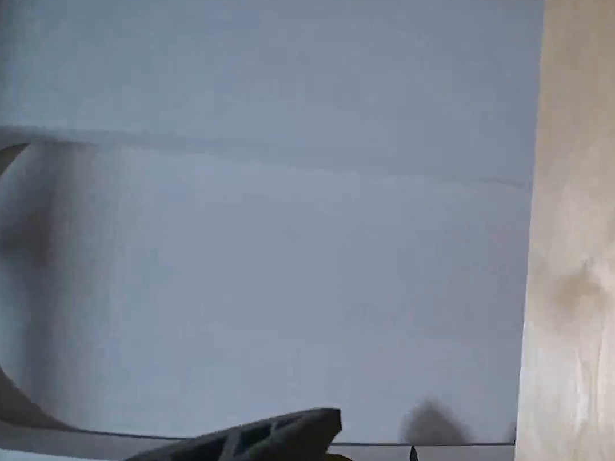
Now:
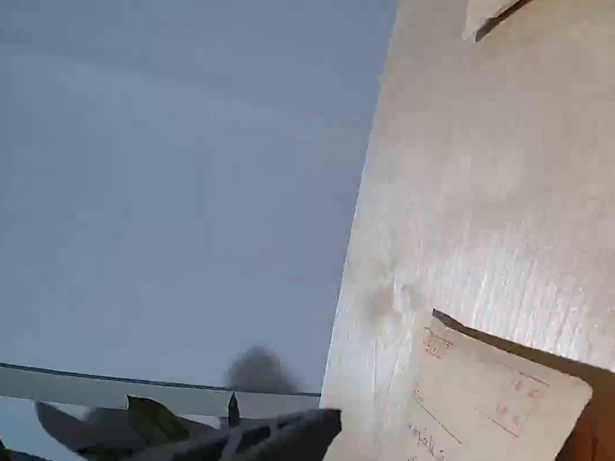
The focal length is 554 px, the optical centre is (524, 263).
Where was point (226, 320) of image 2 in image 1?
[401, 377]
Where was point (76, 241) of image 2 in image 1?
[262, 318]
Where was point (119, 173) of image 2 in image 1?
[295, 254]
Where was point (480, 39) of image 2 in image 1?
out of view
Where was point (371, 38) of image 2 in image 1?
[501, 98]
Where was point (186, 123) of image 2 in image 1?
[348, 201]
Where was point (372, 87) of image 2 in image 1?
[508, 143]
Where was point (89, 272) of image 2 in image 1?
[276, 345]
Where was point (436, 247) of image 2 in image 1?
out of view
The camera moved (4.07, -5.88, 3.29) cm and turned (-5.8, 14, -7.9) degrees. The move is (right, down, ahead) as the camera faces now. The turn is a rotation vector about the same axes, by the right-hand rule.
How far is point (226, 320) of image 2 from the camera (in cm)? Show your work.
Same point in image 1: (401, 377)
Lens distortion: too large to triangulate
Depth ≈ 145.0 cm
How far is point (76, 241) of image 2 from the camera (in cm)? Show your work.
Same point in image 1: (262, 318)
Lens distortion: too large to triangulate
Depth ≈ 124.7 cm
